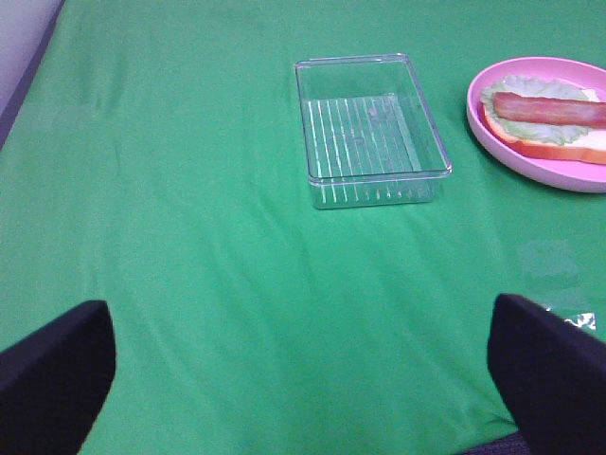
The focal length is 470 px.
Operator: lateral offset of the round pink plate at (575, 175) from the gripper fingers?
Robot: 26.6 centimetres right
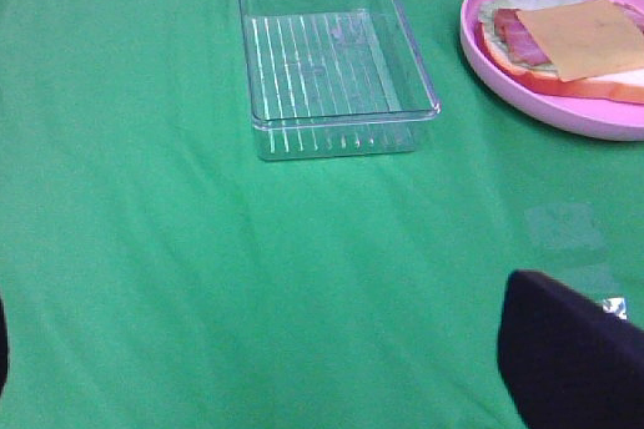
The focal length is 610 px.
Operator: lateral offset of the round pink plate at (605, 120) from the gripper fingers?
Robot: 26.1 centimetres right
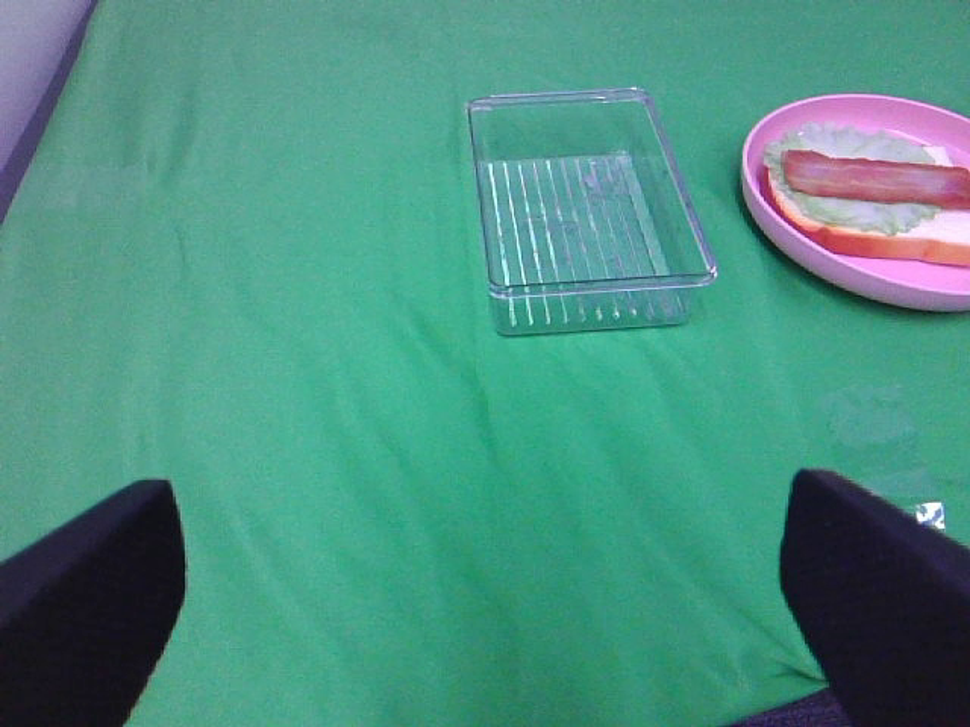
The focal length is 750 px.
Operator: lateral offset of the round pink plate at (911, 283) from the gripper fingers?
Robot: 26.1 centimetres right
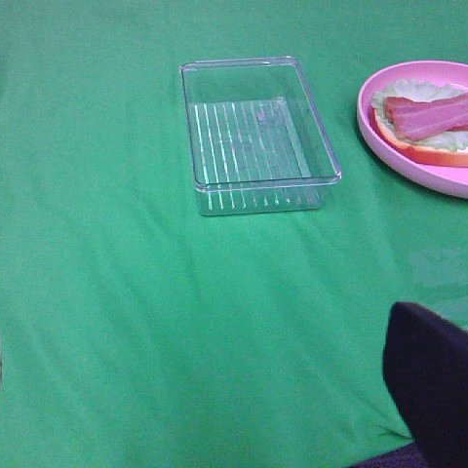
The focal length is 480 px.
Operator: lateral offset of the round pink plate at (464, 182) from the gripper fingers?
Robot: 25.9 centimetres right
